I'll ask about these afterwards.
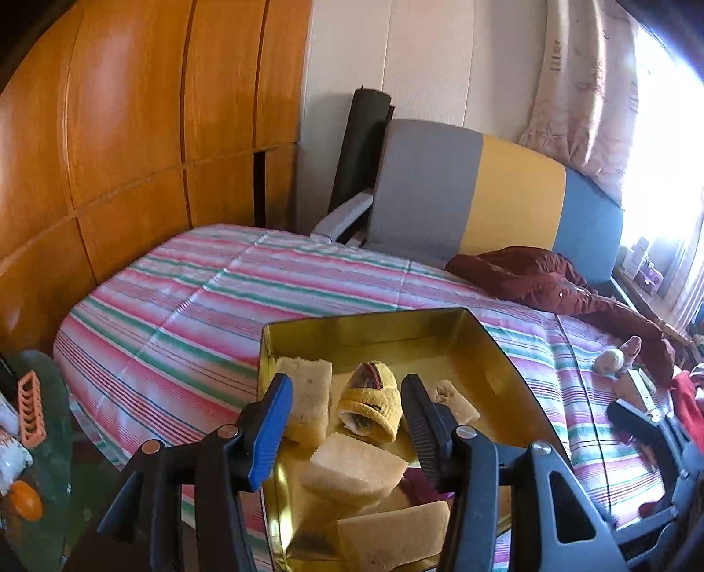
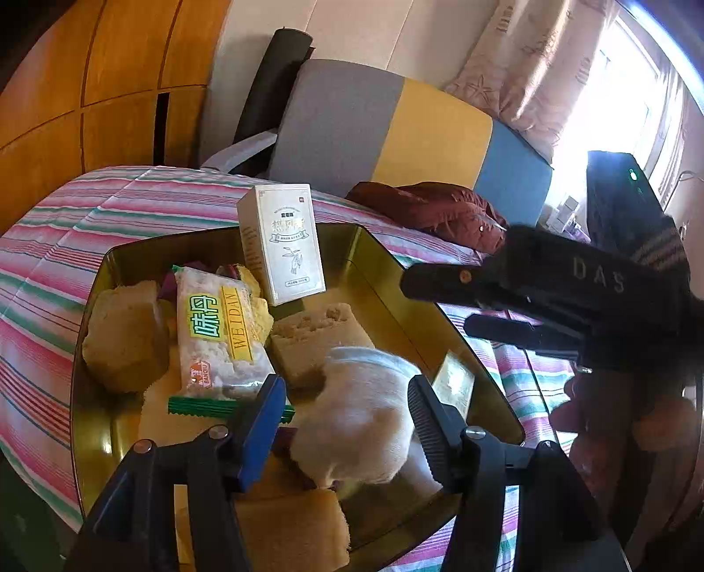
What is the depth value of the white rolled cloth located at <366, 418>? roughly 11.6 cm
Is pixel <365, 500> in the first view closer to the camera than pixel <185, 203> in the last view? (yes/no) yes
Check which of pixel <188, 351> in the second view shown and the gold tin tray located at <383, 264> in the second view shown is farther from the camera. the gold tin tray located at <383, 264> in the second view shown
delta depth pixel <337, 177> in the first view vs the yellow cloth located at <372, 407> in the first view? roughly 85.5 cm
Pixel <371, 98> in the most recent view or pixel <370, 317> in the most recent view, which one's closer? pixel <370, 317> in the most recent view
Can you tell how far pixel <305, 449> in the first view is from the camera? roughly 23.4 cm
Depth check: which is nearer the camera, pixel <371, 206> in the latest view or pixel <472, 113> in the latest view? pixel <371, 206> in the latest view
